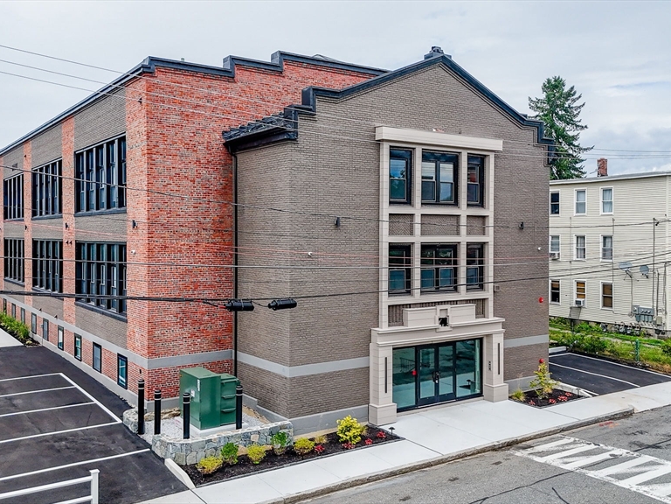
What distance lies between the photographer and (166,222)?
18.5m

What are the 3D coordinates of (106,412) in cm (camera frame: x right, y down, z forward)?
(-704, 492, 1892)

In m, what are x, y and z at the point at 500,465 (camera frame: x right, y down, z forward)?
(4.08, 5.27, 15.31)

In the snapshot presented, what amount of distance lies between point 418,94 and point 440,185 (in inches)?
116

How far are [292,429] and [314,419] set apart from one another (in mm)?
986

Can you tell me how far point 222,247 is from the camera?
19427 mm

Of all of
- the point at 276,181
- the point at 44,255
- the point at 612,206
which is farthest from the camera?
the point at 612,206

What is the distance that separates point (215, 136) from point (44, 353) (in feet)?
49.1

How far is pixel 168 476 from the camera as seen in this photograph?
561 inches

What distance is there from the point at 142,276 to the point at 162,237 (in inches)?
53.6

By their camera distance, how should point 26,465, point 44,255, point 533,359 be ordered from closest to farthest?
point 26,465
point 533,359
point 44,255

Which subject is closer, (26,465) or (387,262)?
(26,465)

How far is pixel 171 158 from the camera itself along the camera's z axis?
60.8 feet

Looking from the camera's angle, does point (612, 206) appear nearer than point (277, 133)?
No

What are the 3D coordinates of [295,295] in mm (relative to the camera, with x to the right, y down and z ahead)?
(-1091, 1185, 16935)

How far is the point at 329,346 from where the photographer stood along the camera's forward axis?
687 inches

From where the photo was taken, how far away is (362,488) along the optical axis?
1393 centimetres

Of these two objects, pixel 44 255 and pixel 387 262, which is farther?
pixel 44 255

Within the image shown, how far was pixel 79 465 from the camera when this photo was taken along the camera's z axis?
14757mm

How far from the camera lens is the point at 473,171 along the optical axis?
20607mm

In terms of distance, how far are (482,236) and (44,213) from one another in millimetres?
20801

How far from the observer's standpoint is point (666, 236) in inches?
1299

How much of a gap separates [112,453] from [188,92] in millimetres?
10493
